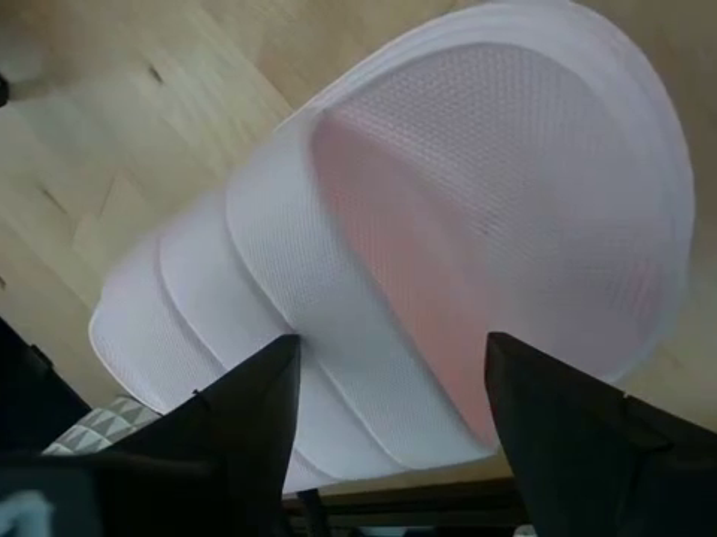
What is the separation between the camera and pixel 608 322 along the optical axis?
11.4cm

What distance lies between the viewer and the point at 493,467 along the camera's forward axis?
0.607ft

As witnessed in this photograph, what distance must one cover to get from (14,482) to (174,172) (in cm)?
16.6

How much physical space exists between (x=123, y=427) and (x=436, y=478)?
0.779 feet

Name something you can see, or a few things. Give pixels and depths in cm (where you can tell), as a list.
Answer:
- strap (194, 358)
- footbed (386, 390): 11.9 cm

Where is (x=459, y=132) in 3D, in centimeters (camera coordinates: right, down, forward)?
(2.2, -2.9, 10.5)

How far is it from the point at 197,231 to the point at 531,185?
0.260ft

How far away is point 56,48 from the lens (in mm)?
179

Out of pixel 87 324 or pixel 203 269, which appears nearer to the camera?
pixel 203 269

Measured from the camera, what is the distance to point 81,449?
319mm

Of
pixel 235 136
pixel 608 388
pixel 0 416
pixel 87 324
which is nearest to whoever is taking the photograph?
pixel 608 388

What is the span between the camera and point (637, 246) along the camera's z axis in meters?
0.10

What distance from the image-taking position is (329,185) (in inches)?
4.06

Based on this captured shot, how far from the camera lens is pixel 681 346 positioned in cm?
12.3

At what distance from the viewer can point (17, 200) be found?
27.0 centimetres

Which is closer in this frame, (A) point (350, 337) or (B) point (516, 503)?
(A) point (350, 337)

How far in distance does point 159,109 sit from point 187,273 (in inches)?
3.12

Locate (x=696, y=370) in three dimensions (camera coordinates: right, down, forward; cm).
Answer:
(8.6, 2.6, 12.5)
